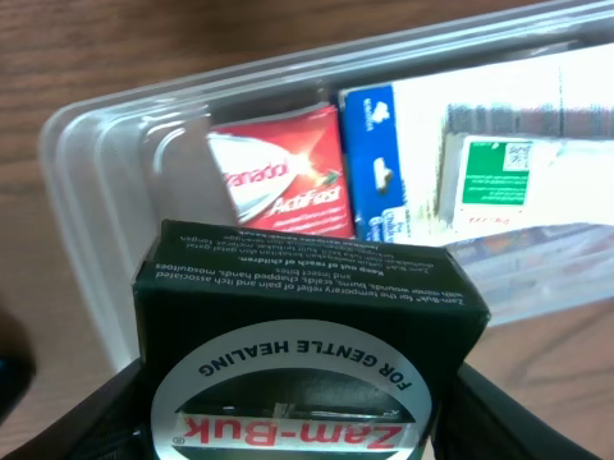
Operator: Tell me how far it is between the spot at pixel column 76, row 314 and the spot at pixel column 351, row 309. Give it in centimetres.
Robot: 26 cm
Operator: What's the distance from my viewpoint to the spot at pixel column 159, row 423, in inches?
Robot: 3 in
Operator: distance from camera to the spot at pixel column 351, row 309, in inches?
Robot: 3 in
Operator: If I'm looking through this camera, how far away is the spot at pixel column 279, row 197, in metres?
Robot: 0.23 m
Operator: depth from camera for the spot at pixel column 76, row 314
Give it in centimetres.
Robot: 27 cm
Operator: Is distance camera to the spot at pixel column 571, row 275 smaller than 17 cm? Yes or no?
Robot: No
